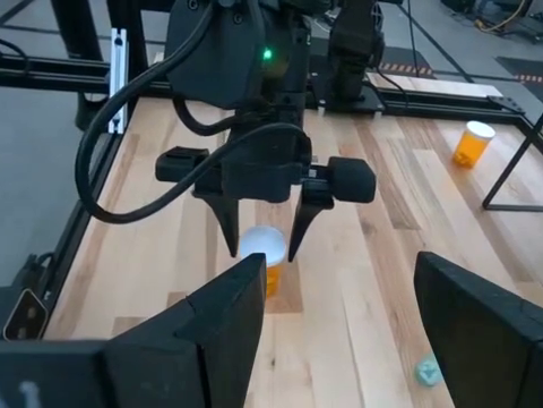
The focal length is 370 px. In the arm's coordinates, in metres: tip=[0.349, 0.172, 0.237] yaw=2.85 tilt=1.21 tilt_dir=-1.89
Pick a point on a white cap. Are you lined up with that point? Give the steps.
White cap: at (264, 239)
Going straight down, the gripper lands: below the picture
Gap right in the picture ≈ -0.037 m
Gap up in the picture ≈ 0.168 m
Picture right, in the arm's axes = (cos(yaw), sin(yaw)) = (cos(2.85), sin(2.85)) = (-0.958, 0.287)
Picture up, in the arm's axes = (-sin(yaw), cos(yaw)) = (-0.287, -0.958)
Move = gap right × picture right + gap up × picture up = -0.037 × (-0.958, 0.287) + 0.168 × (-0.287, -0.958) = (-0.013, -0.172) m
New position = tip + move = (0.349, 0.172) + (-0.013, -0.172) = (0.336, 0.000) m
Length of the move = √((-0.013)² + (-0.172)²) = 0.172 m
Lined up (within 0.02 m)? 0.172 ≥ 0.02, so no
